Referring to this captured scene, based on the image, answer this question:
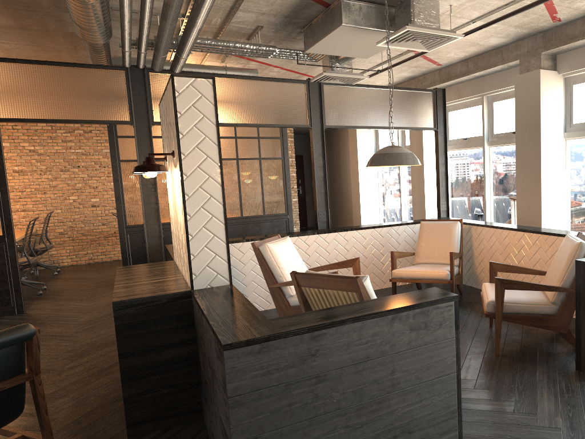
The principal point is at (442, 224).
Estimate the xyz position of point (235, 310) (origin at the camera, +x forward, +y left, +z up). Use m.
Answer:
(2.43, 1.06, -0.44)

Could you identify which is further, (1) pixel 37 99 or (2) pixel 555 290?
(1) pixel 37 99

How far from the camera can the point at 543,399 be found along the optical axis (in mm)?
3088

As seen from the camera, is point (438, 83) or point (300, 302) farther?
point (438, 83)

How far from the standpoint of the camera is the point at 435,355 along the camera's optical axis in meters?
2.52

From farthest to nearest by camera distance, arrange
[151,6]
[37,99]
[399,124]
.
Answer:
[399,124] > [37,99] > [151,6]

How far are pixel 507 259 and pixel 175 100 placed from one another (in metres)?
3.74

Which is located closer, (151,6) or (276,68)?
(151,6)

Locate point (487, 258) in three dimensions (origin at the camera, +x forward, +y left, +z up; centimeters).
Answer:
(580, -54, -41)

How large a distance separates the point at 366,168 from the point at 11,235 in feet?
20.4

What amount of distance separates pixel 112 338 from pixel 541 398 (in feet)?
13.6

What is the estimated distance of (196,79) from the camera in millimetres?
2844

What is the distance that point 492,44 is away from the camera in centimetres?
619

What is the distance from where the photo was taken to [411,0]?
4.24 metres

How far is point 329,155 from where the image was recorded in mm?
12820

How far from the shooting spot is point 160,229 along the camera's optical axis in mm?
5390

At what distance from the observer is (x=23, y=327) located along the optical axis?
7.96ft

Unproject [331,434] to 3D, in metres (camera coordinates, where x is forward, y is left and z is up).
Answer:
(2.23, 0.52, -0.99)

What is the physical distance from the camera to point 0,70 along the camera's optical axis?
15.0 ft

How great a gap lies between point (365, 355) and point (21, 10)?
484cm

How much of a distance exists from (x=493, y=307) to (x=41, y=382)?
2864mm

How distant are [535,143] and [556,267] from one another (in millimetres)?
2298

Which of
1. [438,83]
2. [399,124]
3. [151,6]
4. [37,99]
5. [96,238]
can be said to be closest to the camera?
[151,6]
